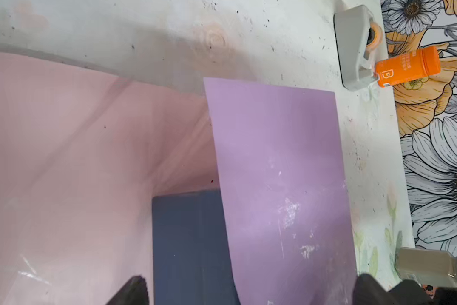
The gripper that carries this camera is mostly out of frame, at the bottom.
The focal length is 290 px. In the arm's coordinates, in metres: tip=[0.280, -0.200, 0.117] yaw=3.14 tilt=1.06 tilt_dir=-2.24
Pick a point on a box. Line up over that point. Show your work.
Box: at (194, 283)
Going straight down, the gripper lands at: (109, 265)
Gap right in the image: about 0.033 m
Gap up in the image: about -0.009 m
Image right, in the arm's axes = (cos(yaw), sin(yaw)) = (cos(3.14), sin(3.14)) = (-1.000, 0.002)
Image up, in the arm's axes = (-sin(yaw), cos(yaw)) = (-0.002, -1.000)
Move = gap right * image right + gap up * image up = 0.033 * (-1.000, 0.002) + (-0.009) * (-0.002, -1.000) = (-0.033, 0.009) m
New position = tip + move = (0.280, -0.200) + (-0.033, 0.009) = (0.247, -0.191) m
Distance to move = sqrt((-0.033)^2 + 0.009^2) = 0.034 m
Lined up to begin with (within 0.02 m)? 0.034 >= 0.02, so no
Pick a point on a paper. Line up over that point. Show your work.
Paper: at (278, 171)
Going straight down, the gripper lands at: (109, 265)
Gap right in the image: about 0.057 m
Gap up in the image: about 0.048 m
Image right, in the arm's axes = (cos(yaw), sin(yaw)) = (cos(3.14), sin(3.14)) = (-1.000, 0.002)
Image up, in the arm's axes = (-sin(yaw), cos(yaw)) = (-0.002, -1.000)
Move = gap right * image right + gap up * image up = 0.057 * (-1.000, 0.002) + 0.048 * (-0.002, -1.000) = (-0.057, -0.048) m
New position = tip + move = (0.280, -0.200) + (-0.057, -0.048) = (0.223, -0.248) m
Distance to move = sqrt((-0.057)^2 + (-0.048)^2) = 0.075 m
Lined up to begin with (within 0.02 m)? 0.075 >= 0.02, so no
